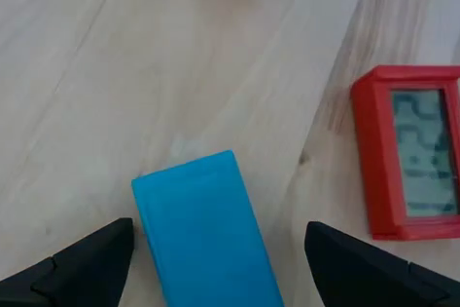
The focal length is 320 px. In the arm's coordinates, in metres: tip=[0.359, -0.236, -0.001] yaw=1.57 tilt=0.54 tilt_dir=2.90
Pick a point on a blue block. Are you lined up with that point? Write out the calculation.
Blue block: pixel (213, 248)
Spot straight below the gripper: (217, 233)
Error right in the picture ≈ -0.004 m
Error up in the picture ≈ -0.004 m
Picture right, in the arm's axes = (cos(yaw), sin(yaw)) = (cos(1.57), sin(1.57)) = (0.001, 1.000)
Picture up, in the arm's axes = (-sin(yaw), cos(yaw)) = (-1.000, 0.001)
Move = error right × picture right + error up × picture up = -0.004 × (0.001, 1.000) + (-0.004) × (-1.000, 0.001) = (0.004, -0.004) m
Goal = tip + move = (0.359, -0.236) + (0.004, -0.004) = (0.363, -0.240) m
Length of the move = √(0.004² + (-0.004)²) = 0.006 m
Lined up (within 0.02 m)? 0.006 < 0.02, so yes
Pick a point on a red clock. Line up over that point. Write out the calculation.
Red clock: pixel (417, 151)
Spot straight below the gripper: (217, 233)
Error right in the picture ≈ 0.070 m
Error up in the picture ≈ 0.028 m
Picture right, in the arm's axes = (cos(yaw), sin(yaw)) = (cos(1.57), sin(1.57)) = (0.001, 1.000)
Picture up, in the arm's axes = (-sin(yaw), cos(yaw)) = (-1.000, 0.001)
Move = error right × picture right + error up × picture up = 0.070 × (0.001, 1.000) + 0.028 × (-1.000, 0.001) = (-0.028, 0.070) m
Goal = tip + move = (0.359, -0.236) + (-0.028, 0.070) = (0.331, -0.166) m
Length of the move = √((-0.028)² + 0.070²) = 0.075 m
Lined up before moving (within 0.02 m)? 0.075 ≥ 0.02, so no
